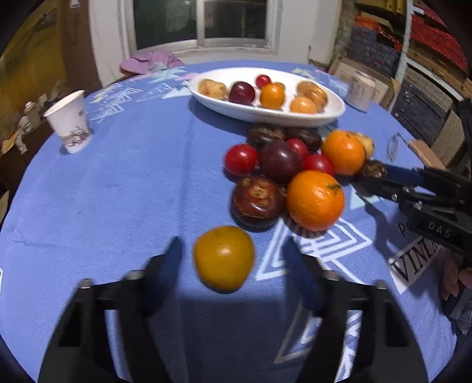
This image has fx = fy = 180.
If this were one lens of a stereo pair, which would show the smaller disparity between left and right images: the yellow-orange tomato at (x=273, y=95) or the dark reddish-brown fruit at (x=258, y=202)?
the yellow-orange tomato

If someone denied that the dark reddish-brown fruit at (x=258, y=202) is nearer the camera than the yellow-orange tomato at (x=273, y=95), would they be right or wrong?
wrong

